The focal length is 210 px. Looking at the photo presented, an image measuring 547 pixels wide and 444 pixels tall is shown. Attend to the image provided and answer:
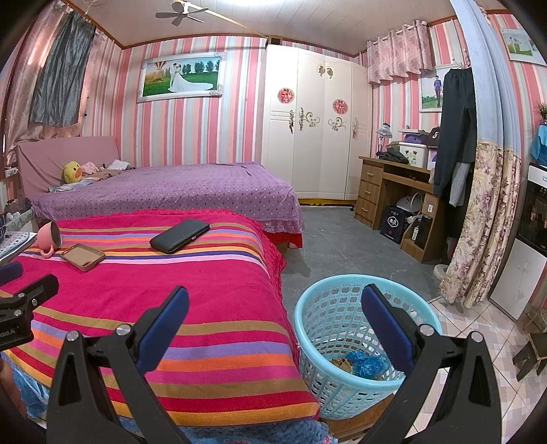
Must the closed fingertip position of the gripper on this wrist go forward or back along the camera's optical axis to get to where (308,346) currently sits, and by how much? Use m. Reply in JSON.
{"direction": "forward", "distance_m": 0.093}

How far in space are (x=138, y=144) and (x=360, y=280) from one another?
3.35m

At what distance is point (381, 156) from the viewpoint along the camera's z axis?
1.91m

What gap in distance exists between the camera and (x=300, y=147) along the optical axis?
2485mm

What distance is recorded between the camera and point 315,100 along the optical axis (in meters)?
2.31

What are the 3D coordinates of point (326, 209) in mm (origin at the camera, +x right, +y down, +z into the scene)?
(664, -186, 2606)

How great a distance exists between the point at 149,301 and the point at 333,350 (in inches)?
15.98

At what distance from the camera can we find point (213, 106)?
8.549 ft

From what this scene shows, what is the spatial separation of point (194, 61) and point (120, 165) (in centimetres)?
186.2

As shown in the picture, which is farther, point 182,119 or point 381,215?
point 182,119

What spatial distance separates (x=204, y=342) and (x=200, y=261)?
0.618ft

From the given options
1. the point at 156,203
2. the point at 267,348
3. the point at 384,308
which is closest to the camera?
the point at 384,308

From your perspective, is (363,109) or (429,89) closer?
(429,89)

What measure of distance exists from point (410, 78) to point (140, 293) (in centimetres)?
299.5

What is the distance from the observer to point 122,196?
1026 millimetres

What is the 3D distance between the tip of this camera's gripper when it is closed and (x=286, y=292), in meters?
1.02

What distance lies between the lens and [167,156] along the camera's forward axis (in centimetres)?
271.2

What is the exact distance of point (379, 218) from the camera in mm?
2004

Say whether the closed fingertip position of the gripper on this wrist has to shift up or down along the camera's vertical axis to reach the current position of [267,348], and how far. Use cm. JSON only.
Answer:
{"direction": "down", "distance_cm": 11.3}

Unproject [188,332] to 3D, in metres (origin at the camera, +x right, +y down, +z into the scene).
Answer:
(-0.108, 0.138, 0.227)

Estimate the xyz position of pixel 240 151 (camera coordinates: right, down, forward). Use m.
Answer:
(-0.496, -1.060, 2.935)

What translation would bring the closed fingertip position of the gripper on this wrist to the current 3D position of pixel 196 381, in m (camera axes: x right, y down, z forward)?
(-0.083, 0.130, 0.036)

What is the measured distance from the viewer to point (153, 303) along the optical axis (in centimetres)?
26.2

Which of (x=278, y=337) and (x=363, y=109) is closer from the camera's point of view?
(x=278, y=337)

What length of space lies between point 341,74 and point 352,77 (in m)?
0.18

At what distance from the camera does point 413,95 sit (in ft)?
5.65

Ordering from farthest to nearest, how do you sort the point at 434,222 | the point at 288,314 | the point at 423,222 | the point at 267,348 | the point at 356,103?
the point at 356,103
the point at 423,222
the point at 434,222
the point at 288,314
the point at 267,348
